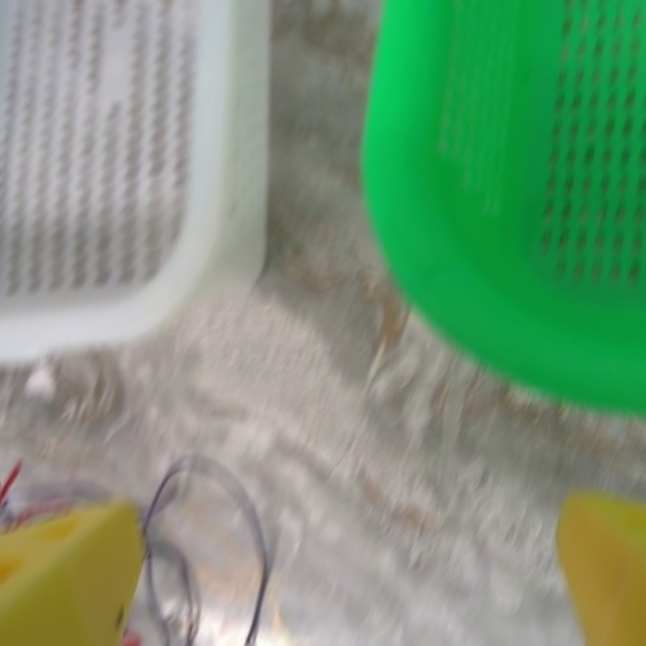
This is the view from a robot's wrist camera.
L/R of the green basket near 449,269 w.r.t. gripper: Right
